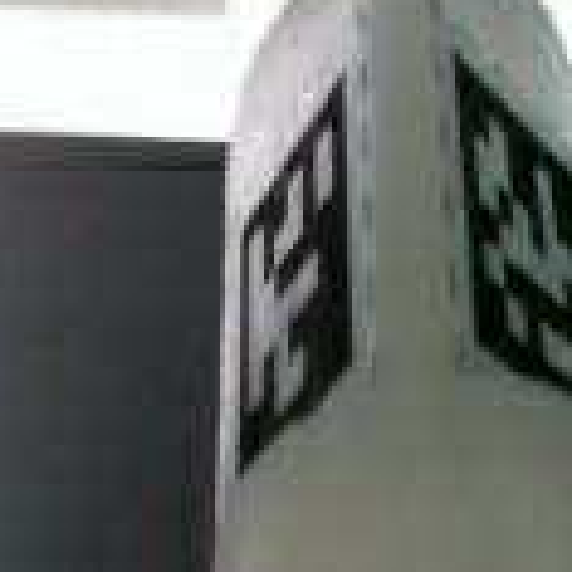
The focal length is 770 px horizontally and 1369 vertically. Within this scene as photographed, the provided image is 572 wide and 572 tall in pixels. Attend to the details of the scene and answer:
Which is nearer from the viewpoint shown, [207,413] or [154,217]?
[154,217]

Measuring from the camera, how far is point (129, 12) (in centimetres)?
17.1

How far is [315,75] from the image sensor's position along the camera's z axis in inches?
3.59

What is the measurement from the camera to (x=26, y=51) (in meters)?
0.176

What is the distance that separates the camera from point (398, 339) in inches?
2.92

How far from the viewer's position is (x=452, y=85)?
86 millimetres

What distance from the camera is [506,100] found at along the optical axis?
8.7 centimetres

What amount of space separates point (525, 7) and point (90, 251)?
17.5cm

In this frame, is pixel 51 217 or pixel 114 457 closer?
pixel 51 217

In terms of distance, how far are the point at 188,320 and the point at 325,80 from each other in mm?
172

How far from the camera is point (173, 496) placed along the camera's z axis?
298mm

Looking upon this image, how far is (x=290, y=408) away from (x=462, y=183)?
2.3cm

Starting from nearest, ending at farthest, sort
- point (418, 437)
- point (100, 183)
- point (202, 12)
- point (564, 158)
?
point (418, 437), point (564, 158), point (202, 12), point (100, 183)

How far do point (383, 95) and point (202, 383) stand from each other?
192mm

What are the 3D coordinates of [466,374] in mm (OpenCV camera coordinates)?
(17, 5, 72)

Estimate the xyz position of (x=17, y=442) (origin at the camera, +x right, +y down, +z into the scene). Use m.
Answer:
(-0.093, 0.031, 0.285)

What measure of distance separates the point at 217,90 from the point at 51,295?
9.9 centimetres

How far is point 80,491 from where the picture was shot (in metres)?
0.297

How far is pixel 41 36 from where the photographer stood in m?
0.174

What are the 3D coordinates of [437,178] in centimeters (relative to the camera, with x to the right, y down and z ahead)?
(1.6, -0.6, 8.1)

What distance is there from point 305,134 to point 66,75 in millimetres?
103

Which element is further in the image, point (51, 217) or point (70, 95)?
point (51, 217)

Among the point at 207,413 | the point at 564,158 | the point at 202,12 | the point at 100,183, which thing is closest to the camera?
the point at 564,158
